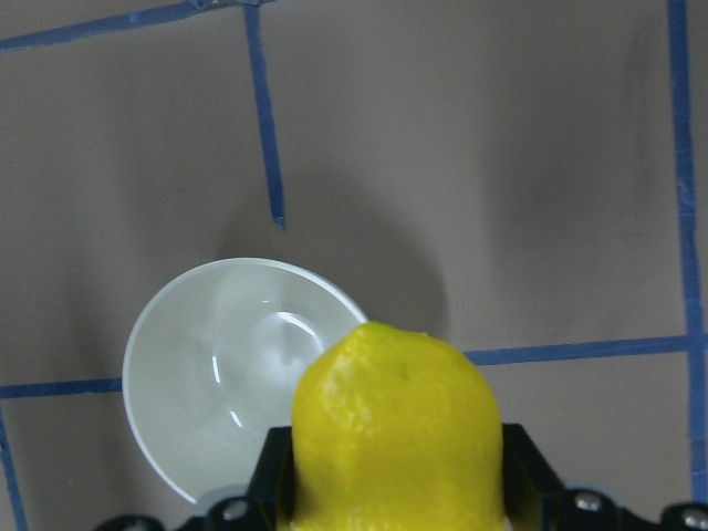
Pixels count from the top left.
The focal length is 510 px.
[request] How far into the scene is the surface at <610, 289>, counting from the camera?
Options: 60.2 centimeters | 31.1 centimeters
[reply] 31.1 centimeters
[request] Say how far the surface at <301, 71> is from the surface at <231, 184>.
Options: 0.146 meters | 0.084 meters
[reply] 0.084 meters
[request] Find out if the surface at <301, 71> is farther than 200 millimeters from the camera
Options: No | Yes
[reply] Yes
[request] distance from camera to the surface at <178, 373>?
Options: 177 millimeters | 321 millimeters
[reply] 321 millimeters
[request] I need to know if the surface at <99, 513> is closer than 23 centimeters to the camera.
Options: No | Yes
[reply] No
